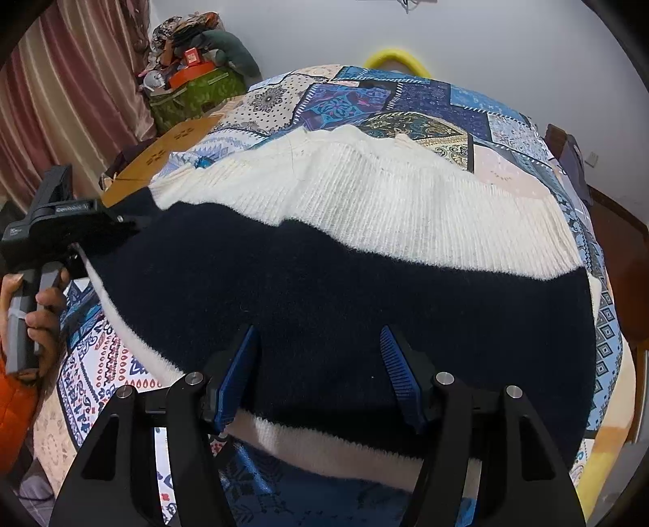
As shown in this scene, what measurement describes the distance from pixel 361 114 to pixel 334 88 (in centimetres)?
15.1

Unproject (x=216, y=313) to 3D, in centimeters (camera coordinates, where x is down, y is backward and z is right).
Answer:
(2.2, -11.6, -5.0)

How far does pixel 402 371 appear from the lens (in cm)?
7.9

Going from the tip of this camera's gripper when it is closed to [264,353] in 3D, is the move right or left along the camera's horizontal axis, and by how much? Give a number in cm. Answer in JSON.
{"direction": "left", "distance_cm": 2.3}

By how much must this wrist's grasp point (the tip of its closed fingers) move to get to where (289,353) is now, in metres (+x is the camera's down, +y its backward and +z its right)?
(-0.002, 0.030, -0.012)

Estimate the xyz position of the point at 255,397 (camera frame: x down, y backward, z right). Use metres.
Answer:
(0.052, -0.090, -0.025)

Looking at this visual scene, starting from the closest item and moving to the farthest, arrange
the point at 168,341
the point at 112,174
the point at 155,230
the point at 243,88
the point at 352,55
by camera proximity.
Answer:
the point at 168,341 < the point at 155,230 < the point at 112,174 < the point at 352,55 < the point at 243,88

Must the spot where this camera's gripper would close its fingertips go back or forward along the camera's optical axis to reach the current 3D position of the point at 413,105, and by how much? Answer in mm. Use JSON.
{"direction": "forward", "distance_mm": 275}

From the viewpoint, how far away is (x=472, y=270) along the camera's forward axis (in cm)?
11.4

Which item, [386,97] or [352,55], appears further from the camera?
[352,55]

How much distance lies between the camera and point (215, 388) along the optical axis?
67mm

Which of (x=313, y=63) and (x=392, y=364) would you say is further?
(x=313, y=63)

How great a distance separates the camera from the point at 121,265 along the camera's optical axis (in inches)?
5.83

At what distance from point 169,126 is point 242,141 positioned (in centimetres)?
135.4

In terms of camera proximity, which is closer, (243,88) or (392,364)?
(392,364)

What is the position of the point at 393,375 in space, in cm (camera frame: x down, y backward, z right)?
(4.0, -8.5, 2.9)

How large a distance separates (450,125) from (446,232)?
9.18 inches

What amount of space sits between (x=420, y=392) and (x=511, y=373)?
5.9cm

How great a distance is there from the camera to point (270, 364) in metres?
0.10

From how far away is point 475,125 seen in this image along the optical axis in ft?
1.10

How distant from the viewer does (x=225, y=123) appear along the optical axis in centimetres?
50.8

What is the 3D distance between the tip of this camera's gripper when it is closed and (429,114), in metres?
0.47

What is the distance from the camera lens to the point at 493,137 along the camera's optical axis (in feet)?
1.01

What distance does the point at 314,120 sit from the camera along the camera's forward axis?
41.6 cm

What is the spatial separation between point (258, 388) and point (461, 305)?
99 mm

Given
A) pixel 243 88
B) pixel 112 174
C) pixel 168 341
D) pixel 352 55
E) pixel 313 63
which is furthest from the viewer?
pixel 243 88

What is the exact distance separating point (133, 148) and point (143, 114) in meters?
0.82
